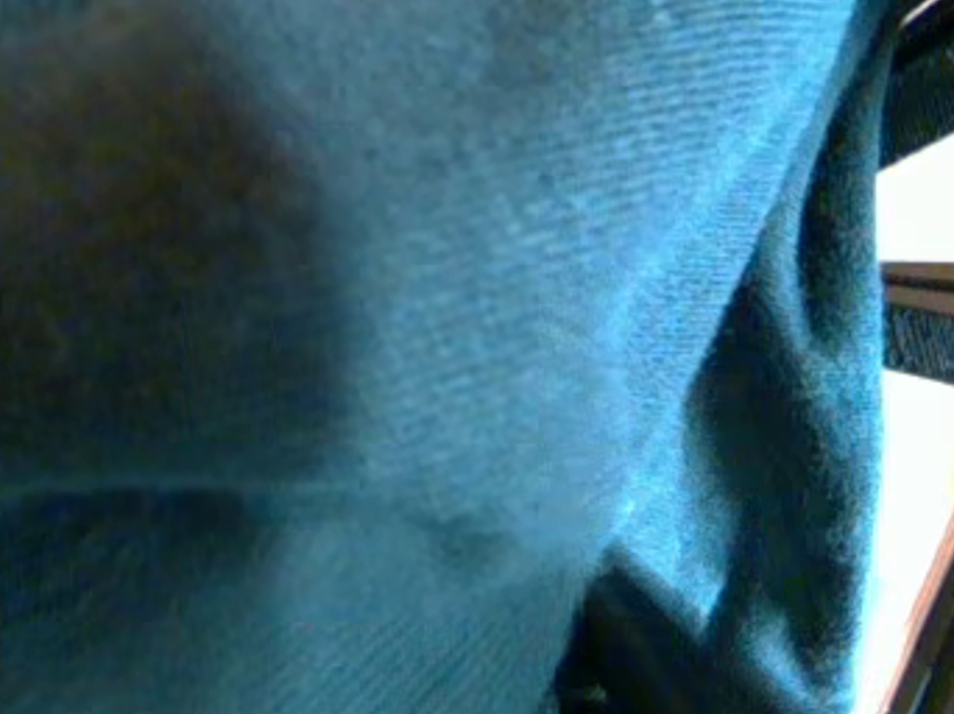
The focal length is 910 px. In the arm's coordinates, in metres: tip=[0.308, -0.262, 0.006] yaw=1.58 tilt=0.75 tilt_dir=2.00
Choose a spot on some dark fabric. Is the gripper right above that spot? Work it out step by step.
Dark fabric: pixel (140, 288)
Where the gripper would land: (354, 554)
Gap right in the image ≈ -0.027 m
Gap up in the image ≈ 0.034 m
Image right, in the arm's axes = (cos(yaw), sin(yaw)) = (cos(1.58), sin(1.58)) = (-0.009, 1.000)
Image up, in the arm's axes = (-sin(yaw), cos(yaw)) = (-1.000, -0.009)
Move = gap right * image right + gap up * image up = -0.027 * (-0.009, 1.000) + 0.034 * (-1.000, -0.009) = (-0.034, -0.027) m
Goal = tip + move = (0.308, -0.262) + (-0.034, -0.027) = (0.274, -0.289) m
Distance to move = sqrt((-0.034)^2 + (-0.027)^2) = 0.043 m
Lined up (within 0.02 m)? 0.043 >= 0.02, so no
